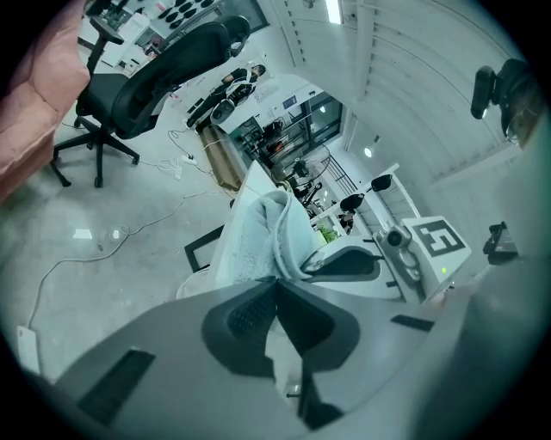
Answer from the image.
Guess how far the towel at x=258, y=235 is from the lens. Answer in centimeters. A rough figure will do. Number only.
16

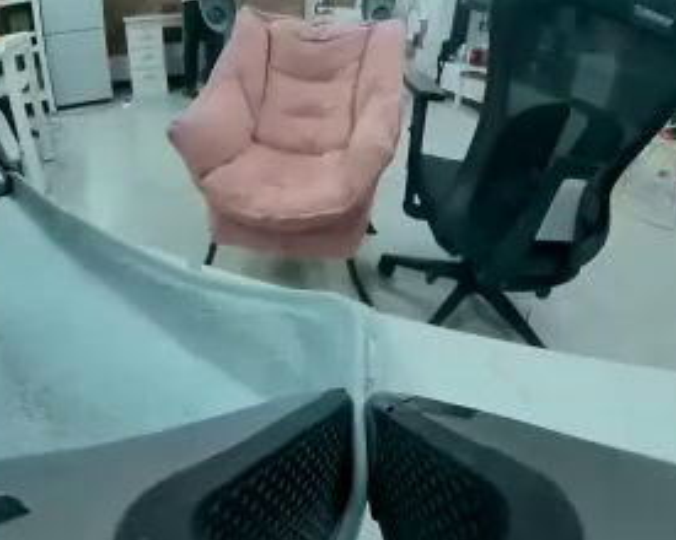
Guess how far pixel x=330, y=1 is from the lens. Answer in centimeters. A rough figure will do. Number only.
353

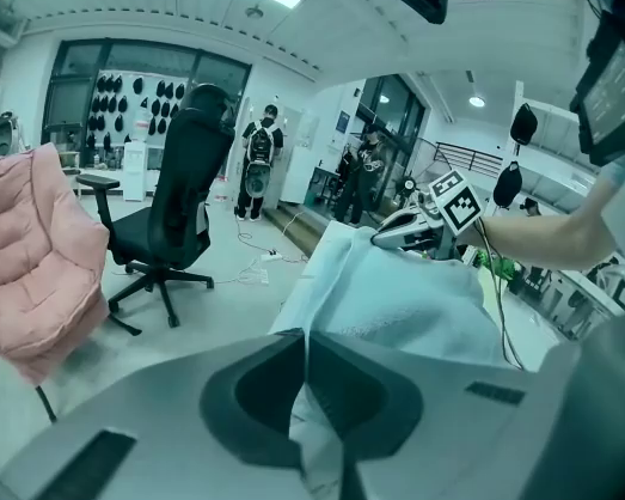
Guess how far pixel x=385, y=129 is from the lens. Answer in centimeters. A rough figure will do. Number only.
454

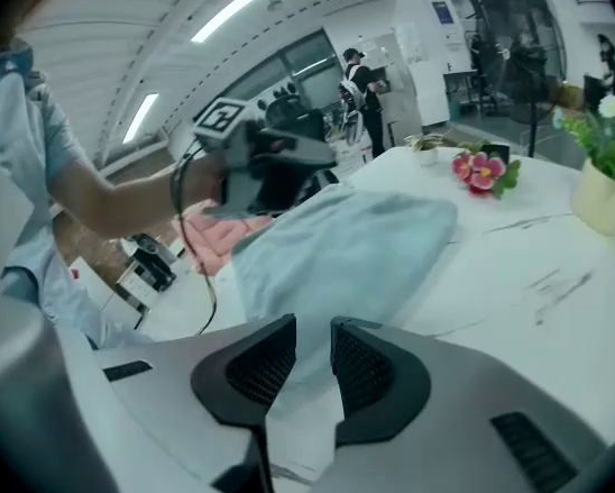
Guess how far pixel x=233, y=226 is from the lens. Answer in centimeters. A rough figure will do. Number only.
139

